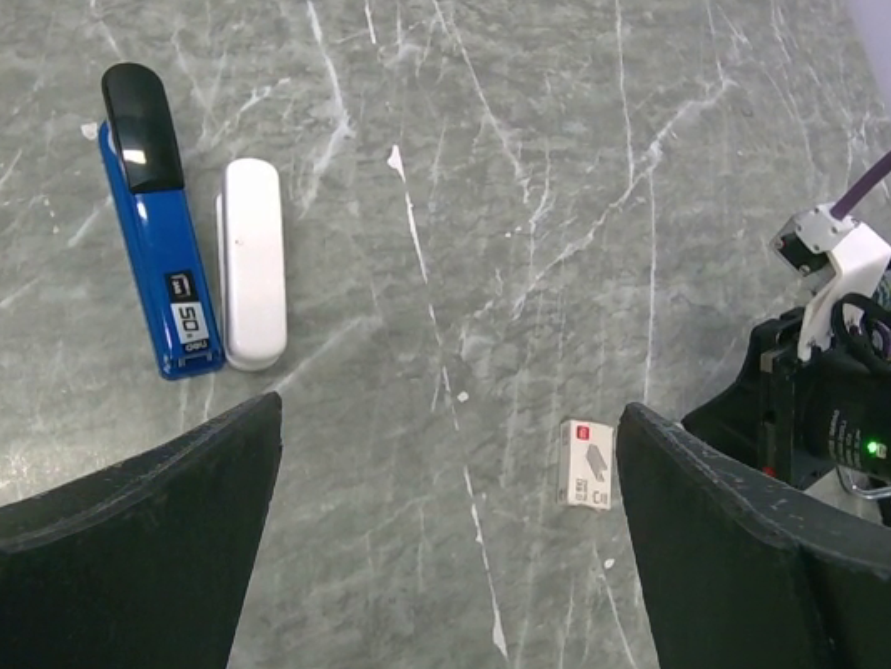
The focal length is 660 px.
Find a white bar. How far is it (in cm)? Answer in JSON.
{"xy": [251, 262], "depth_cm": 32.7}
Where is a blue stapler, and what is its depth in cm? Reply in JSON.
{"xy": [161, 231], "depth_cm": 31.0}
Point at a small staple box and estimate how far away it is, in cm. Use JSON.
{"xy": [588, 464], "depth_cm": 40.9}
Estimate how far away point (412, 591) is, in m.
0.36
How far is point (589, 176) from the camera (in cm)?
50.2
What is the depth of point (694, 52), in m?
0.60
